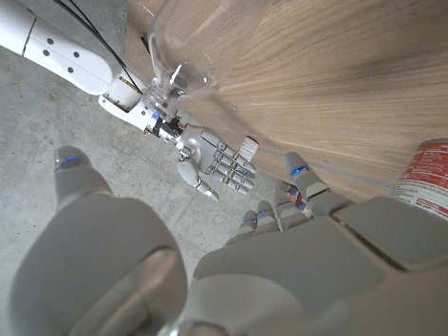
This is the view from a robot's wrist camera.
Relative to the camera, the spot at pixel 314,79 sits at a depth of 25.7 centimeters.
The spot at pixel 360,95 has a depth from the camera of 23.6 centimeters.
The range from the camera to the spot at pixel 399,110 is 22.2 centimeters.
